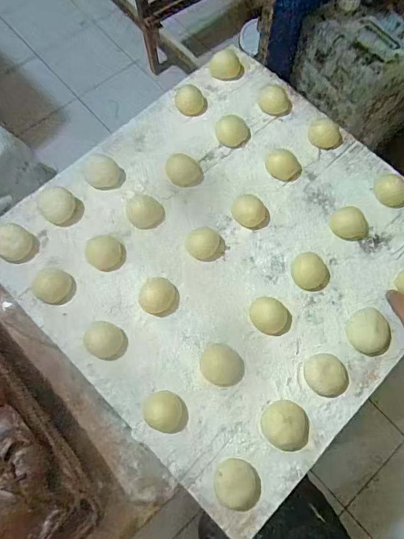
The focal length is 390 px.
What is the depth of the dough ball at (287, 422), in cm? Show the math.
Endpoints: (284, 399), (284, 451)
True size ≈ 6.6 cm
Size in pixels = 451 − 399 = 52 px
Depth = focal length × true size ÷ size in pixels = 390 × 6.6 ÷ 52 = 49.5 cm
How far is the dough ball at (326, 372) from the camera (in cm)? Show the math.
Endpoints: (303, 375), (348, 375)
True size ≈ 6.0 cm
Size in pixels = 348 − 303 = 45 px
Depth = focal length × true size ÷ size in pixels = 390 × 6.0 ÷ 45 = 52.0 cm
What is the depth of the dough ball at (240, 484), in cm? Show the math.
Endpoints: (237, 457), (237, 511)
True size ≈ 6.6 cm
Size in pixels = 511 − 457 = 54 px
Depth = focal length × true size ÷ size in pixels = 390 × 6.6 ÷ 54 = 47.7 cm
